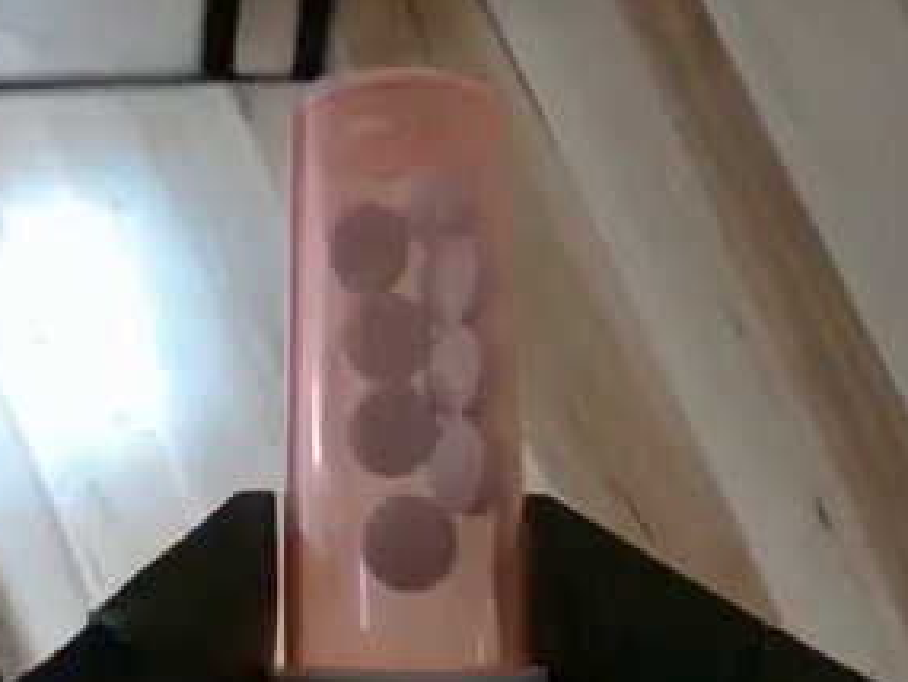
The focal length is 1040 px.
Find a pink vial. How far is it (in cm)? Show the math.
Location: (406, 409)
Endpoints: (288, 371), (511, 371)
Apparent span = 511 - 288 = 223 px
Real span ~ 2.1 cm
Distance = focal length * real span / apparent span = 1040 * 2.1 / 223 = 9.8 cm
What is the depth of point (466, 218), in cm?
10.0
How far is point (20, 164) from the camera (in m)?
0.40
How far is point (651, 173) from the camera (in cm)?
24.2
